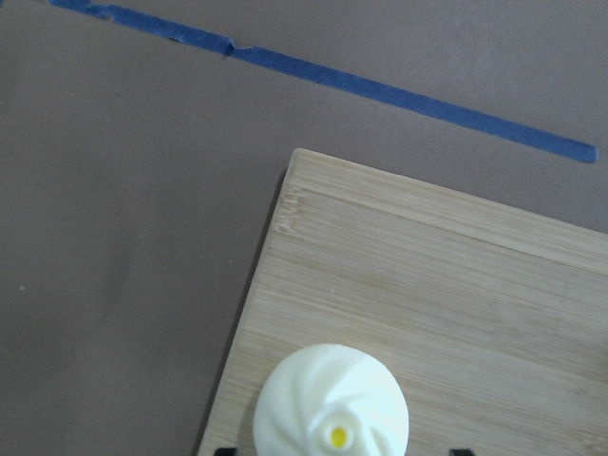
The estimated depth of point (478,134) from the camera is 9 in.
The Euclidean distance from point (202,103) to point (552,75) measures 7 in.
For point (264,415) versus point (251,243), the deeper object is point (251,243).
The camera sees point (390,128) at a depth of 9 in.
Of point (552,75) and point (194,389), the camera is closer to point (194,389).
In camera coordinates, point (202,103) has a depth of 9 in.
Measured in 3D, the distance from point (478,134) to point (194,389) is 7 in.
